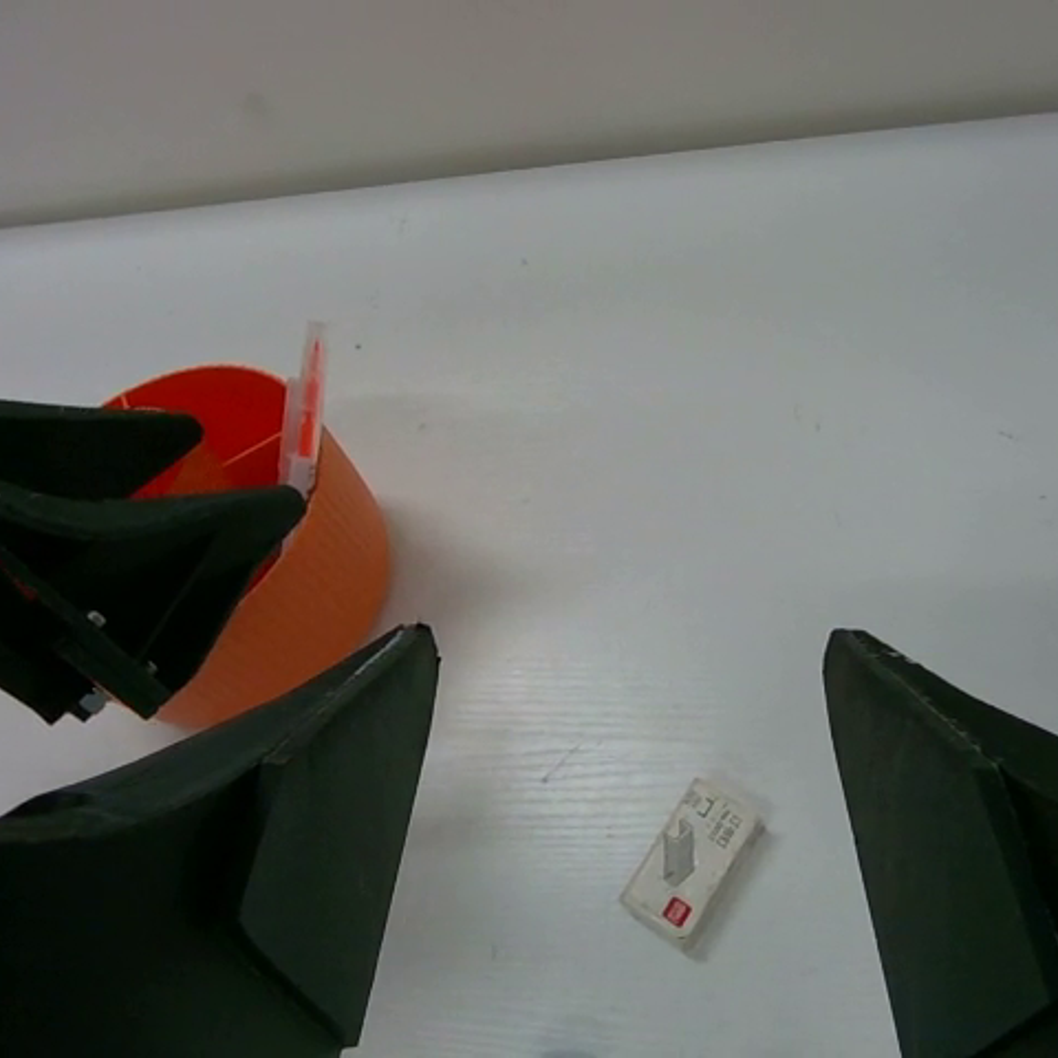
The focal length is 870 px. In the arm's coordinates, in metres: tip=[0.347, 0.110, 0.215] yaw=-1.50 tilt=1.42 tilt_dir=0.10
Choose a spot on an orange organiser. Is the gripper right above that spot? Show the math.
Orange organiser: at (333, 549)
Going straight down, the gripper lands at: (725, 873)
Error right in the image ~ -0.150 m
Error up in the image ~ 0.119 m
Image right, in the arm's axes = (cos(yaw), sin(yaw)) = (cos(-1.50), sin(-1.50)) = (0.071, -0.997)
Image up, in the arm's axes = (-sin(yaw), cos(yaw)) = (0.997, 0.071)
Move = error right * image right + error up * image up = -0.150 * (0.071, -0.997) + 0.119 * (0.997, 0.071) = (0.108, 0.158) m
Target = tip + move = (0.347, 0.110) + (0.108, 0.158) = (0.455, 0.268) m
Distance to move = sqrt(0.108**2 + 0.158**2) = 0.191 m
Lined up (within 0.02 m)? 0.191 >= 0.02, so no
